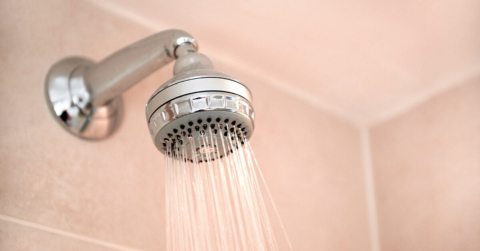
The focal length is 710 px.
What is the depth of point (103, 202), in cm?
64.0
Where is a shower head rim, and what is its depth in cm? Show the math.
Location: (193, 89)
Opposite edges: (147, 102), (244, 85)
Span in the image = sqrt((244 - 147)^2 + (102 - 85)^2) = 98 px
True span: about 7.0 cm
Distance = focal length * true span / span in the image = 710 * 7.0 / 98 = 50.7 cm
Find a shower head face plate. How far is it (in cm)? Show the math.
Location: (199, 115)
Opposite edges: (149, 124), (251, 107)
Span in the image = sqrt((251 - 149)^2 + (124 - 107)^2) = 103 px
True span: about 7.5 cm
Distance = focal length * true span / span in the image = 710 * 7.5 / 103 = 51.7 cm
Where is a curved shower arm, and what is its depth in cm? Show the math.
Location: (133, 64)
Opposite edges: (88, 90), (187, 33)
Span in the image = sqrt((187 - 88)^2 + (90 - 33)^2) = 114 px
True span: about 9.6 cm
Distance = focal length * true span / span in the image = 710 * 9.6 / 114 = 59.8 cm
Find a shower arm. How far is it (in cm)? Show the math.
Location: (111, 78)
Opposite edges: (52, 112), (194, 39)
Span in the image = sqrt((194 - 52)^2 + (112 - 39)^2) = 160 px
True span: about 14.4 cm
Distance = focal length * true span / span in the image = 710 * 14.4 / 160 = 63.9 cm
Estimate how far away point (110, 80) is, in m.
0.62
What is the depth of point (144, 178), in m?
0.68
